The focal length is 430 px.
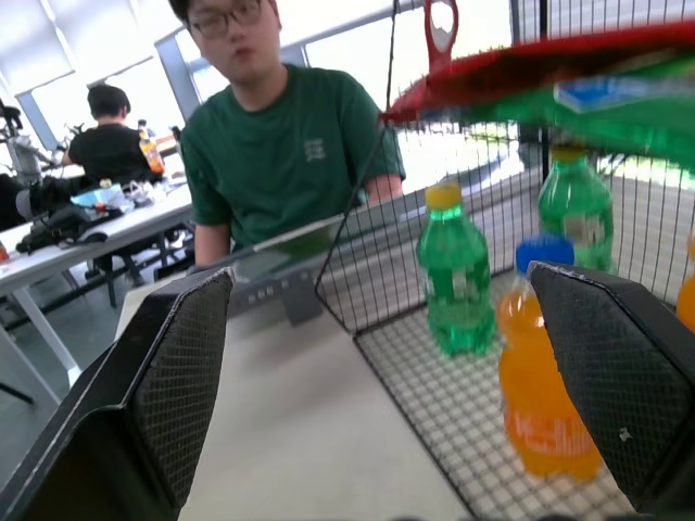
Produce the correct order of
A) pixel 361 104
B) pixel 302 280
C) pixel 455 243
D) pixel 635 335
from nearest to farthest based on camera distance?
1. pixel 635 335
2. pixel 455 243
3. pixel 302 280
4. pixel 361 104

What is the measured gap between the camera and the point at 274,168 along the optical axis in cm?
86.3

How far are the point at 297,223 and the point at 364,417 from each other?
0.59 meters

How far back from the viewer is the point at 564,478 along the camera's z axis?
265mm

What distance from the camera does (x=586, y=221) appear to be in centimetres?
37.0

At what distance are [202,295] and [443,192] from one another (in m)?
0.29

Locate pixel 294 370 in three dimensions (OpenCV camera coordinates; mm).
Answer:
(-46, 113, 428)

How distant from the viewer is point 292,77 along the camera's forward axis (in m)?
0.84

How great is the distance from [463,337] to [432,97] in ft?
0.71

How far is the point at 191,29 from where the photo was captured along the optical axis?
73.8 cm

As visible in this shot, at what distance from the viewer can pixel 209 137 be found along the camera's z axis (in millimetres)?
866

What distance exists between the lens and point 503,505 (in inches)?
10.23

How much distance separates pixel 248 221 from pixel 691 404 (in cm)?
88.8

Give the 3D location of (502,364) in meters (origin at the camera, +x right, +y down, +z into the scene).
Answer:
(0.100, 0.067, 0.266)

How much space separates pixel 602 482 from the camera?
10.13 inches

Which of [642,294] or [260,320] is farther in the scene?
[260,320]

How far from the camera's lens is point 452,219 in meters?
0.35

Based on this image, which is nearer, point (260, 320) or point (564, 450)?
point (564, 450)

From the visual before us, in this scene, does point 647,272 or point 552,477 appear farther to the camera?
point 647,272

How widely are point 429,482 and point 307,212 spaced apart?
0.66 meters

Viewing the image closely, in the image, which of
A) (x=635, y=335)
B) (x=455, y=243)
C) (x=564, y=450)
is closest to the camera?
(x=635, y=335)

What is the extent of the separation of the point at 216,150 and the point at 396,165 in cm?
37.3

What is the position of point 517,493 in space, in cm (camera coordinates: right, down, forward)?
(11.0, 14.8, 26.4)
